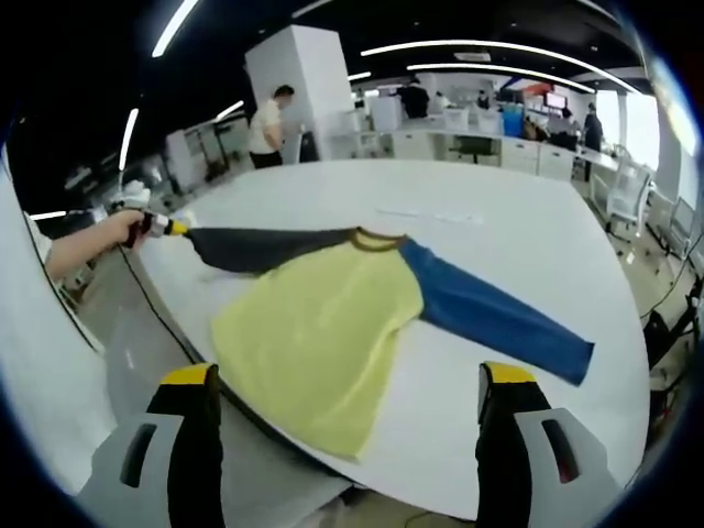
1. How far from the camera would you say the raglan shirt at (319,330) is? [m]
0.361 metres
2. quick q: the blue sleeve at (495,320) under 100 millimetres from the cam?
No
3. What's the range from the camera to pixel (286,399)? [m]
0.270 metres
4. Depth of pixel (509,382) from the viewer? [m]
0.073 metres
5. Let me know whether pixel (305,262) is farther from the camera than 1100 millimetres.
No
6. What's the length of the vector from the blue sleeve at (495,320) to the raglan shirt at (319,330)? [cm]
27.9 centimetres
